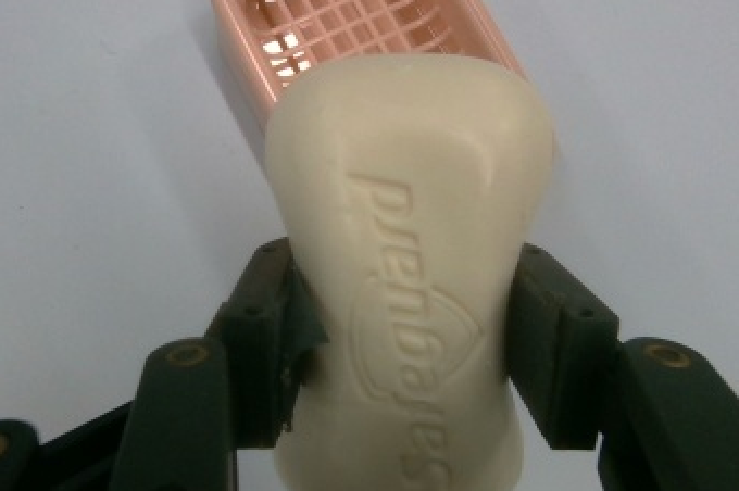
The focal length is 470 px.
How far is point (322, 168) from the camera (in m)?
0.080
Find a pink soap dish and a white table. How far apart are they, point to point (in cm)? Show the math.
Pink soap dish: at (370, 20), depth ≈ 18.0 cm
White table: at (22, 142), depth ≈ 17.0 cm
Difference across the image ≈ 13.5 cm
Depth difference = 18.0 − 17.0 = 1.0 cm
Distance = √(difference across the image² + depth difference²) = √(13.5² + 1.0²) = 13.5 cm
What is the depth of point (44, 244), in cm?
16.7
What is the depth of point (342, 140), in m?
0.079
